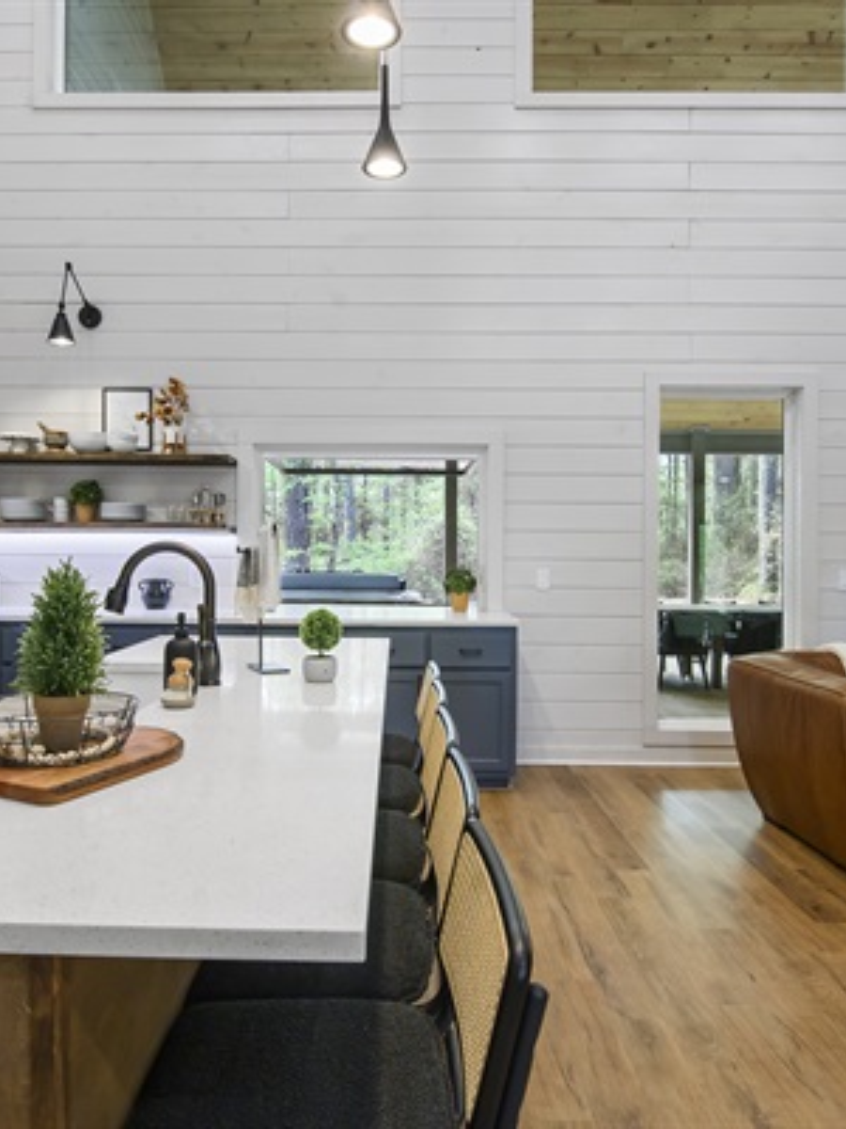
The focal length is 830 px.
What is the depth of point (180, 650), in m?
2.021
